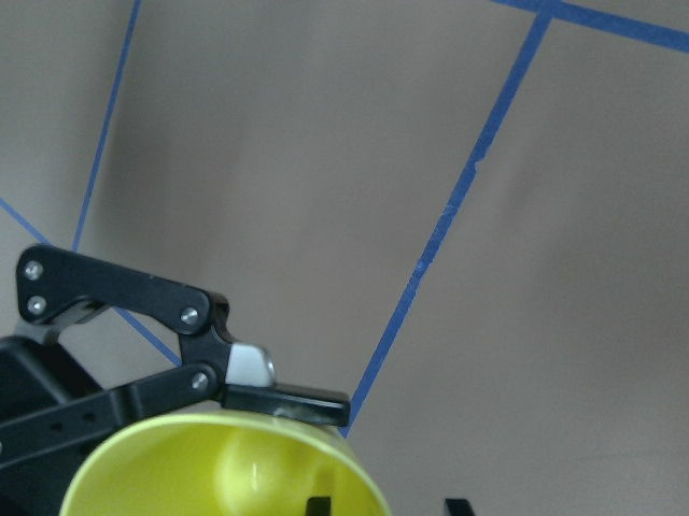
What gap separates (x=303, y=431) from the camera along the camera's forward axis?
13.6 centimetres

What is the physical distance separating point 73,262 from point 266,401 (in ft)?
0.233

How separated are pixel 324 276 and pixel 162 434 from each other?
26.0 centimetres

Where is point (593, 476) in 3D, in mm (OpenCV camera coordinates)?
(155, 138, 309)

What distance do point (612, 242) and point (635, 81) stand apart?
0.309ft

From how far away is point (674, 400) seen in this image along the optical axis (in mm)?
285

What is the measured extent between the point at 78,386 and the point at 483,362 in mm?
261

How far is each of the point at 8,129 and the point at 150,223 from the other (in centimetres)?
31.7

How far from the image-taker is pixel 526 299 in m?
0.325

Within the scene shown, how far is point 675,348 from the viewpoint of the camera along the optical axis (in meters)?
0.283

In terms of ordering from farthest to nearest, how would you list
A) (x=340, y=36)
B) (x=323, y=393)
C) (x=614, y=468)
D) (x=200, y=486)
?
(x=340, y=36) > (x=614, y=468) > (x=200, y=486) > (x=323, y=393)

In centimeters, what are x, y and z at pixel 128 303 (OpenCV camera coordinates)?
(-6.5, 1.4, 14.8)

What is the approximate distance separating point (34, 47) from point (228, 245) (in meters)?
0.405

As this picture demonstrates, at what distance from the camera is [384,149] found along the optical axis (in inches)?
14.66

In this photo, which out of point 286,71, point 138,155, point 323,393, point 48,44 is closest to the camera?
point 323,393

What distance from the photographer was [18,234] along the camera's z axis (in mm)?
664

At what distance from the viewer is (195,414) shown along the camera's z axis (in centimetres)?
13.5

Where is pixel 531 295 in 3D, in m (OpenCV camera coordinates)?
(0.121, 0.025, 0.323)

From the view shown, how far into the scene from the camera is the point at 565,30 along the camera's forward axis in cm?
30.4

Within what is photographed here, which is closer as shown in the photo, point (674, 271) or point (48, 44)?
point (674, 271)

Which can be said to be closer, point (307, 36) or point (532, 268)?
point (532, 268)

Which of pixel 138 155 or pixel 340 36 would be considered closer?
pixel 340 36

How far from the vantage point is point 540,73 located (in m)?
0.312
